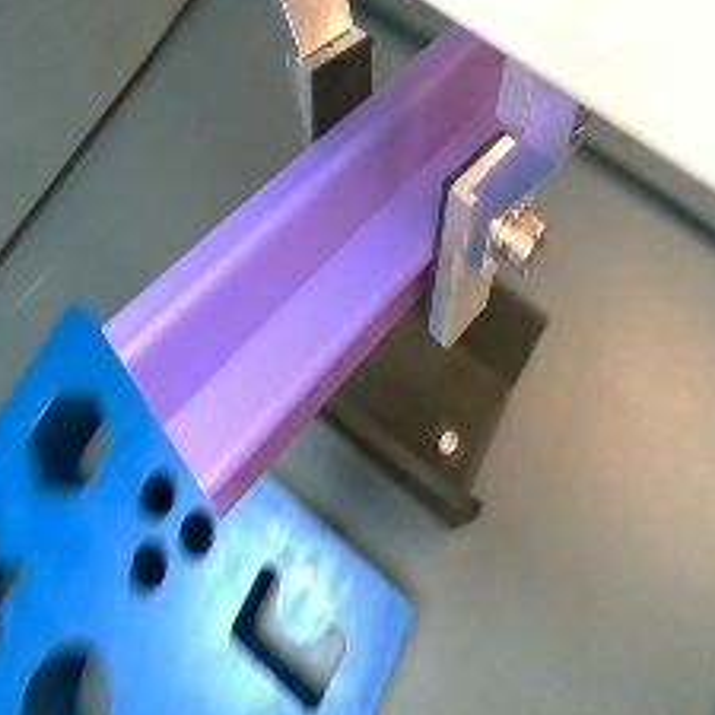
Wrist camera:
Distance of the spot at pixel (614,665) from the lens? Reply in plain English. It's about 27.8 cm away.
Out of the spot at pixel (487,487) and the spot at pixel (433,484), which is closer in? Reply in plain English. Should be the spot at pixel (433,484).
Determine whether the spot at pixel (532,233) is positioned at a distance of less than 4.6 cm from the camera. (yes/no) no
